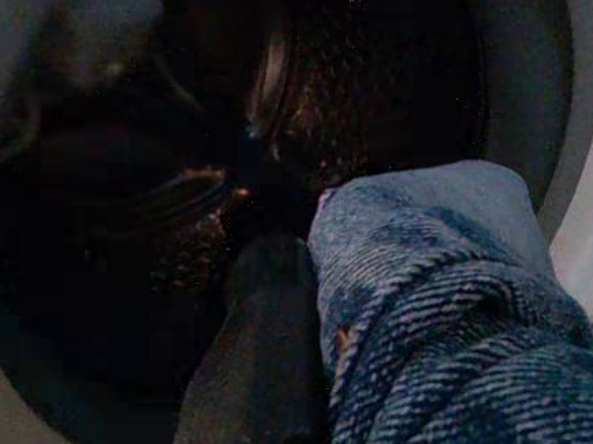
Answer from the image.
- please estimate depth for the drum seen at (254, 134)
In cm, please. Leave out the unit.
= 74.8
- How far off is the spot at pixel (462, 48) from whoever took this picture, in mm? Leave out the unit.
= 364
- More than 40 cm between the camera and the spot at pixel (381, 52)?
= Yes
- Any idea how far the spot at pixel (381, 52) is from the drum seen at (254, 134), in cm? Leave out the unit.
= 23.3
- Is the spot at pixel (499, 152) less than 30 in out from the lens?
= Yes
